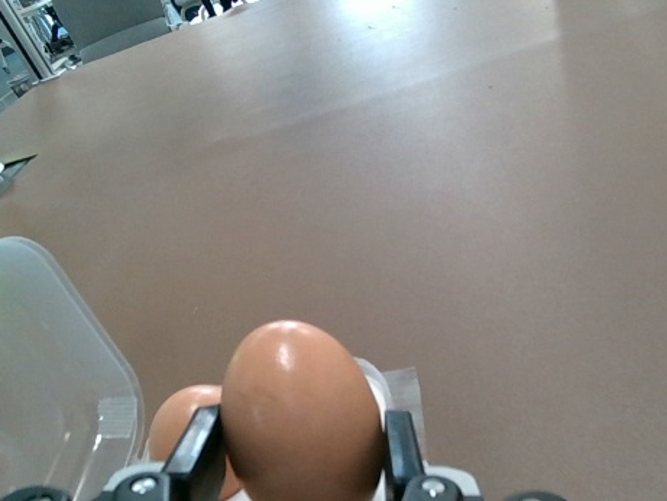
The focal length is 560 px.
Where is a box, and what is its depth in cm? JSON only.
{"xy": [7, 390], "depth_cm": 19.1}
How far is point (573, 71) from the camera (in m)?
0.447
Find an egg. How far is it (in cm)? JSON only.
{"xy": [300, 409], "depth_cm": 14.5}
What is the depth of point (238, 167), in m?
0.506
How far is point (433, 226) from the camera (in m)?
0.339
